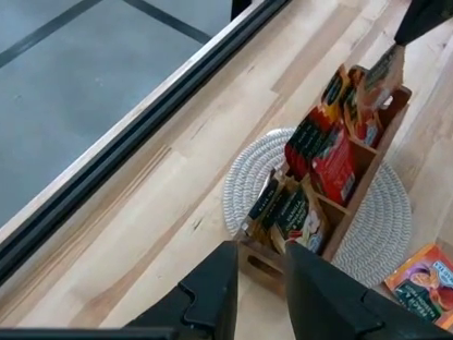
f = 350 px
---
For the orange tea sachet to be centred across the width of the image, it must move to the left.
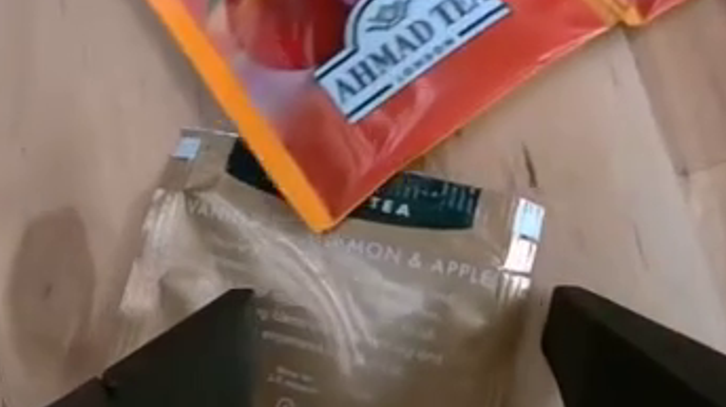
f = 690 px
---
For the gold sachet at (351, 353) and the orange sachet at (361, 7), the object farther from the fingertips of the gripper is the orange sachet.
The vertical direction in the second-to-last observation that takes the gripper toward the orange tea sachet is down.
